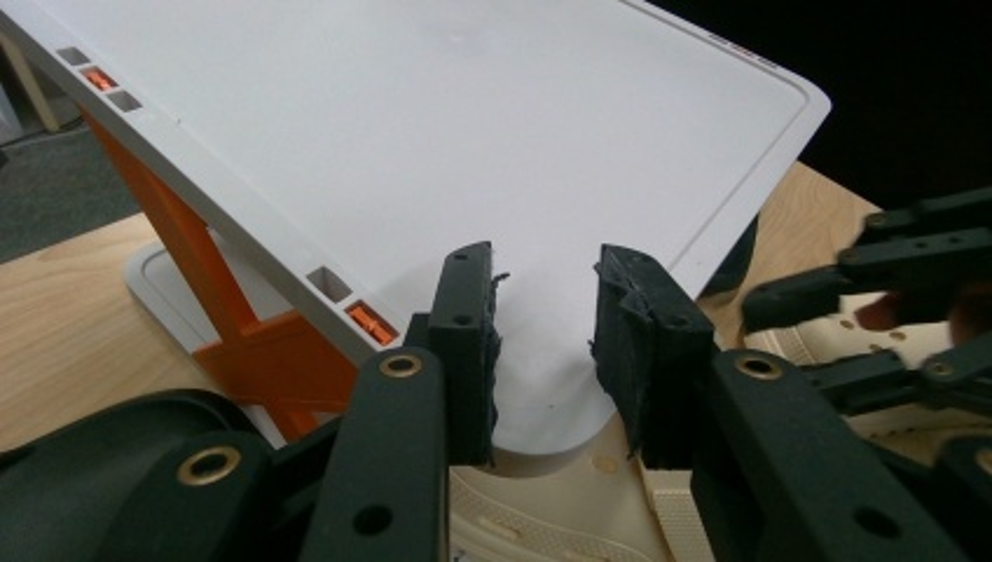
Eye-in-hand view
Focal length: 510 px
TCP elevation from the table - 17.3 centimetres
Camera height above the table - 26.0 centimetres
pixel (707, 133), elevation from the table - 17.1 centimetres
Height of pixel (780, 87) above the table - 17.2 centimetres
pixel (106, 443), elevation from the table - 3.0 centimetres
